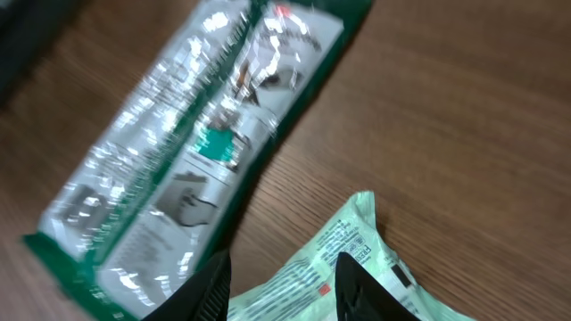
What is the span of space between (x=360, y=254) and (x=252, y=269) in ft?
0.235

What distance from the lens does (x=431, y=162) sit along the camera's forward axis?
17.2cm

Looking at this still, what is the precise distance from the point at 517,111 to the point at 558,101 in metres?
0.022

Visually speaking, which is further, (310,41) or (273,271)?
(310,41)

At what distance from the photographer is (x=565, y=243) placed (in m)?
0.143

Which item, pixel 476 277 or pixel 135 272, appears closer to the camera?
pixel 476 277

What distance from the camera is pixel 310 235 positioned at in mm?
177

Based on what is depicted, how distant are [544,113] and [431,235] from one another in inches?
3.81

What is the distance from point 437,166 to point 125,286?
20.7cm

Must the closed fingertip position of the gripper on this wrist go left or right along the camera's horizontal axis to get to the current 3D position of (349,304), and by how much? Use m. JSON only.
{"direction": "right", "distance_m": 0.018}

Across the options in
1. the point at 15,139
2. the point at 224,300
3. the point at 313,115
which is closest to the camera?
the point at 224,300

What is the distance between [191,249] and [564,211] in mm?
205

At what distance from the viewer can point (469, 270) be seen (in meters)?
0.150

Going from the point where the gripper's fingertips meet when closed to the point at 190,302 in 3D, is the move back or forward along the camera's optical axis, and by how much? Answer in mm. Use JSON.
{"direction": "back", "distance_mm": 33}

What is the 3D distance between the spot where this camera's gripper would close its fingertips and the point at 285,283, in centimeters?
5.8

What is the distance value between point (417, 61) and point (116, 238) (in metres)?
0.238

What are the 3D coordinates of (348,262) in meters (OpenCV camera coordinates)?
(0.019, 0.029, 0.083)

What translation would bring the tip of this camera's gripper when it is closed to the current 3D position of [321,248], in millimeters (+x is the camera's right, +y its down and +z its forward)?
(20, 11, 54)

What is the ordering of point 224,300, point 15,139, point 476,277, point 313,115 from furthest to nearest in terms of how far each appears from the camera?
1. point 15,139
2. point 313,115
3. point 476,277
4. point 224,300

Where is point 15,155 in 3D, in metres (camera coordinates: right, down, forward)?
(-0.252, -0.004, 0.270)

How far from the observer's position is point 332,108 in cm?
20.0

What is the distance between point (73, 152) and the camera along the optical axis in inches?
9.89

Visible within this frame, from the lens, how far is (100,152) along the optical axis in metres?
0.222

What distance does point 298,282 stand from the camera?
14.4 centimetres

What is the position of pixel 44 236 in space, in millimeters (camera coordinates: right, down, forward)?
(-176, 56, 211)

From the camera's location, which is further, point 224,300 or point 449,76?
point 449,76

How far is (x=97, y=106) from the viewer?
26.2 centimetres
